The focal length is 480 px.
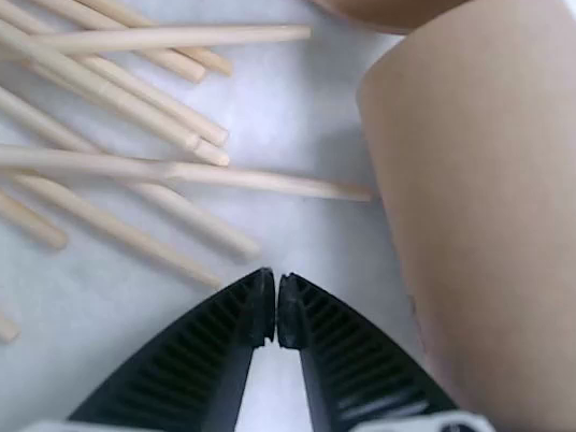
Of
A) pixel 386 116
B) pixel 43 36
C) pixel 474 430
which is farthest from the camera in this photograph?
pixel 43 36

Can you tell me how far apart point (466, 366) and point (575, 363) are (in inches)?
0.76

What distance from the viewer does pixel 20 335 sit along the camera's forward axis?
5.00 inches

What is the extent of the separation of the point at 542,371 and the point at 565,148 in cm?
4.0

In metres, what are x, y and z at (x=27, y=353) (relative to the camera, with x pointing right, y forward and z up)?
(-0.067, 0.127, -0.035)

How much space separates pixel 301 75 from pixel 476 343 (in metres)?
0.088

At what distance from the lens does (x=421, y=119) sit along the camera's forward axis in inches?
3.95

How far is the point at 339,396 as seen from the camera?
8.8 centimetres

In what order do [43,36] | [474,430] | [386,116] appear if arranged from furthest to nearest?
1. [43,36]
2. [386,116]
3. [474,430]

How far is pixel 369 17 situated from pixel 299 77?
27 mm

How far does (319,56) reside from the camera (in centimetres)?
14.1

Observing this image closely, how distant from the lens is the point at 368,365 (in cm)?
9.5

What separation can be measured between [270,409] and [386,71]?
0.092 meters

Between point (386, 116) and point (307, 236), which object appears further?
point (307, 236)

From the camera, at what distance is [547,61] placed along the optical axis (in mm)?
92

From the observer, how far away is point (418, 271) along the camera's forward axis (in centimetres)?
10.4

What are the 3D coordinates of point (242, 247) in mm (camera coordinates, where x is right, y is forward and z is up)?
(-13, 134, -9)

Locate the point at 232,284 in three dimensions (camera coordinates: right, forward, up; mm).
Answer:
(-14, 121, -17)

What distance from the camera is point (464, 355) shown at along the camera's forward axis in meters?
0.093

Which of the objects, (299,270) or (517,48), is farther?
(299,270)

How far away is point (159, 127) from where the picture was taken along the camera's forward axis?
0.135 metres

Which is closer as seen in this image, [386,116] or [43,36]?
[386,116]

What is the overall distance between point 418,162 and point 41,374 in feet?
0.352
